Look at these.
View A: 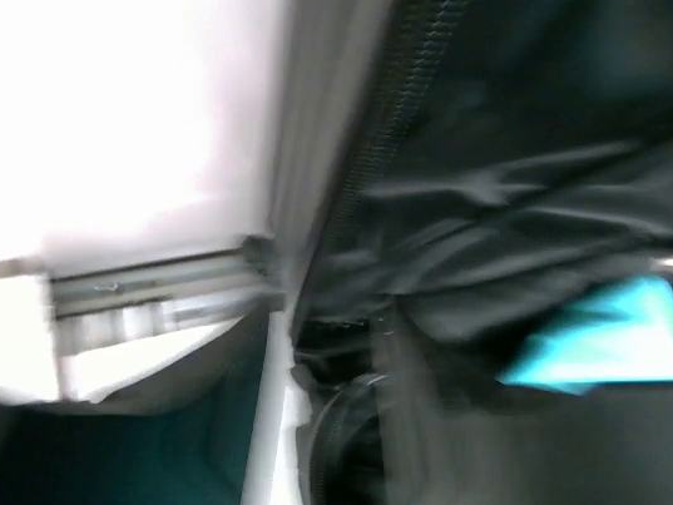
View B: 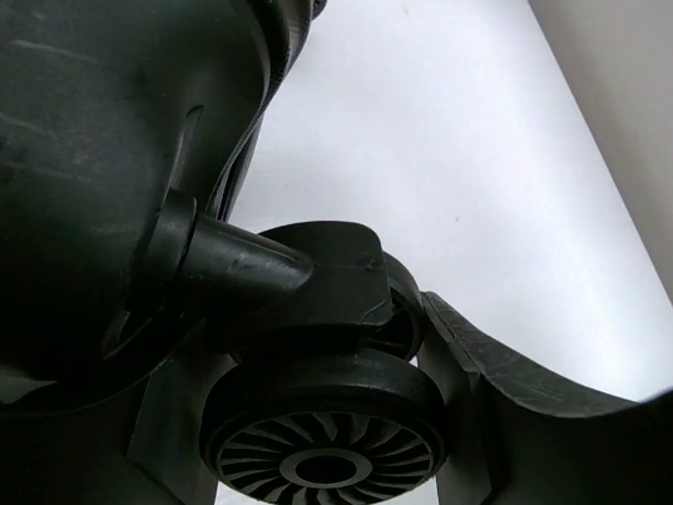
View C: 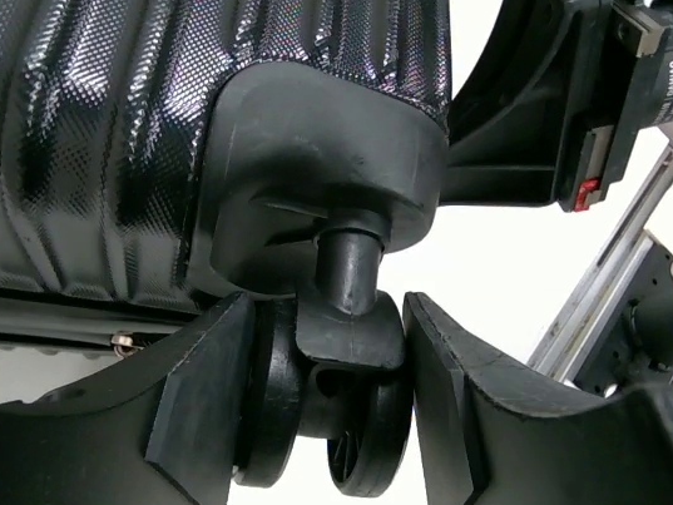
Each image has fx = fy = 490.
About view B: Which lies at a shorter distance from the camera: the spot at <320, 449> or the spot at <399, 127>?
The spot at <320, 449>.

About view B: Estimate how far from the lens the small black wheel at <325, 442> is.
Roughly 102 mm.

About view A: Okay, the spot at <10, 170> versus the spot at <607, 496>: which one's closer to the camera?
The spot at <607, 496>.

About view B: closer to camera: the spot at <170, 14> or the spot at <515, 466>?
The spot at <515, 466>.

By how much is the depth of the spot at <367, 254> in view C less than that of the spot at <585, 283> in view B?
358 mm.

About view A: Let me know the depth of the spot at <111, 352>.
Roughly 373 mm.

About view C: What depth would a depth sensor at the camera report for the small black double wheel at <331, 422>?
Roughly 125 mm.

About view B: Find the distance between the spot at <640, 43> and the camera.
Roughly 613 mm.

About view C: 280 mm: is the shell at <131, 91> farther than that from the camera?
No.

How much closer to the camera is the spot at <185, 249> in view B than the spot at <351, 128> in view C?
53 mm.

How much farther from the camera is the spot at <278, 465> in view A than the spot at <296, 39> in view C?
219 mm.

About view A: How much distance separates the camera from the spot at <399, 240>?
Roughly 323 mm.

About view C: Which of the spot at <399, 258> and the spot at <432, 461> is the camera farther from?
The spot at <399, 258>.

